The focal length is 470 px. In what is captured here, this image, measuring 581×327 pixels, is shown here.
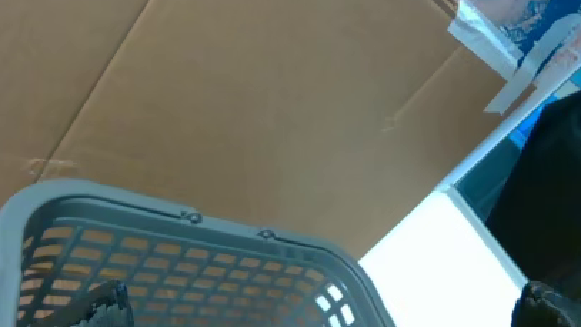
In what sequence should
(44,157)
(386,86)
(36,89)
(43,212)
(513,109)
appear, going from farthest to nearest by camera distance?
(513,109), (386,86), (44,157), (36,89), (43,212)

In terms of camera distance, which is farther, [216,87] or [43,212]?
[216,87]

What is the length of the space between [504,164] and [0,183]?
0.747m

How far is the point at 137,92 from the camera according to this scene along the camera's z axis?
50.4 centimetres

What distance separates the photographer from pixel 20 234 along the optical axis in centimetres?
34.7

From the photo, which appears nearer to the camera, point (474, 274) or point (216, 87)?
point (216, 87)

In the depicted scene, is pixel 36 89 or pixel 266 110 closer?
pixel 36 89

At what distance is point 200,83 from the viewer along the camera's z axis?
0.521 m

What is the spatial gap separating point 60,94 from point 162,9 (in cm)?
13.6

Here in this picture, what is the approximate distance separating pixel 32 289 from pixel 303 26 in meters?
0.370

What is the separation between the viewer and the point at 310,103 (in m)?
0.597

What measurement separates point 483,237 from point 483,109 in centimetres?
22.2

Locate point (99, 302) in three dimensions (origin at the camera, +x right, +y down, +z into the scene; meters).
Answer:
(-0.036, 0.026, 0.091)

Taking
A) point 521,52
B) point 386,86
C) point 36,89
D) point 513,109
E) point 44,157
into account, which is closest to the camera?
point 36,89

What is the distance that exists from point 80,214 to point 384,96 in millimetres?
404

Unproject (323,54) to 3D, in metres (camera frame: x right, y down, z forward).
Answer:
(0.040, -0.130, 0.549)

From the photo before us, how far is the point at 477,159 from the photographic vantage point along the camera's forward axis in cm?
82.2

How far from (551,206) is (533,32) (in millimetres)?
282

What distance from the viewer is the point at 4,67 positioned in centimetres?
44.1

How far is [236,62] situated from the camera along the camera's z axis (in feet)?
1.700

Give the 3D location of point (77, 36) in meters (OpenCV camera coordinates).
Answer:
(-0.200, -0.120, 0.444)

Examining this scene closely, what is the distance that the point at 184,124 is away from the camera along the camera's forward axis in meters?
0.553

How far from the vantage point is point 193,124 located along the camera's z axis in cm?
55.7
